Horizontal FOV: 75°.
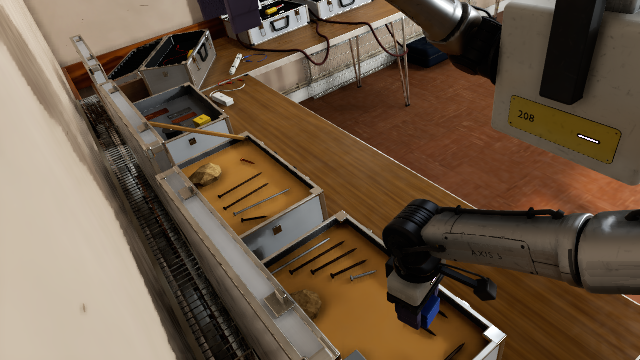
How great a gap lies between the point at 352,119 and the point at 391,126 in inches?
12.07

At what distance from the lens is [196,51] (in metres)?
2.082

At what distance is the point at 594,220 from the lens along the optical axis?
391 millimetres

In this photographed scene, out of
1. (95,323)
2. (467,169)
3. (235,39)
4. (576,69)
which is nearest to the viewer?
(95,323)

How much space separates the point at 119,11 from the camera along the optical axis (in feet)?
7.815

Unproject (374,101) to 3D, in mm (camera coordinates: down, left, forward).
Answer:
(-597, -415, 3160)

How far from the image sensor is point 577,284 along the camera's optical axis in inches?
15.72

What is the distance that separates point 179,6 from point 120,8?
0.338 meters

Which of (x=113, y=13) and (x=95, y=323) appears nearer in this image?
(x=95, y=323)

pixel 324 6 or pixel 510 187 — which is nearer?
pixel 510 187

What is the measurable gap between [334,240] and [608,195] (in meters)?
1.741

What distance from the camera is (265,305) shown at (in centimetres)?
45.6

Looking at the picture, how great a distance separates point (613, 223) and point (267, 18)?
2.439 metres

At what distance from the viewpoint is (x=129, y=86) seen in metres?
2.246

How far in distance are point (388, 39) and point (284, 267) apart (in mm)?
3097

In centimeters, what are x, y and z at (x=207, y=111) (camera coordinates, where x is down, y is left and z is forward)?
(-27.9, 45.8, 169.2)

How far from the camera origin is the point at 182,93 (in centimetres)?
184.6

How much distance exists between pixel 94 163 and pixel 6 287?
790 mm

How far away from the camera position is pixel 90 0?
228.2 cm

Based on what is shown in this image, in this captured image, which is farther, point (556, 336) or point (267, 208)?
point (267, 208)

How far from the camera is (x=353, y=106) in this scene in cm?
314.8

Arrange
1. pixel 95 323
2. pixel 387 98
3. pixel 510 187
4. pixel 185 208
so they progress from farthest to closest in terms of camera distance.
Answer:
1. pixel 387 98
2. pixel 510 187
3. pixel 185 208
4. pixel 95 323

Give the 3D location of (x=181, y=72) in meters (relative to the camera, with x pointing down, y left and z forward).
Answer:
(-0.506, 0.652, 1.957)
